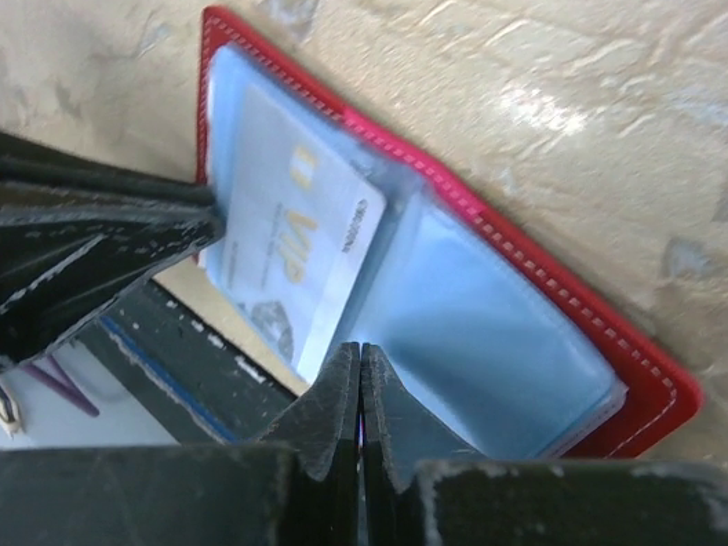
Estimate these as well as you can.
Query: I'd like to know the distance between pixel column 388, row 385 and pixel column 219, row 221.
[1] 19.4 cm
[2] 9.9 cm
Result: 2
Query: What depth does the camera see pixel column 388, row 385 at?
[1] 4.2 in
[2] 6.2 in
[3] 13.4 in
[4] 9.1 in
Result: 1
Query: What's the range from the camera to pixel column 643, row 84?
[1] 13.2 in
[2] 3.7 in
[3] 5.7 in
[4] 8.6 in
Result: 2
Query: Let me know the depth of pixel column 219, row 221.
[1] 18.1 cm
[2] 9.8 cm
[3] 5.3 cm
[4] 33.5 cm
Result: 1
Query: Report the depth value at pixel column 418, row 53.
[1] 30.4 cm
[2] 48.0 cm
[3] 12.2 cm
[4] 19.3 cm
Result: 3
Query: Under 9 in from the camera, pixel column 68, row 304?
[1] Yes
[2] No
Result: 1
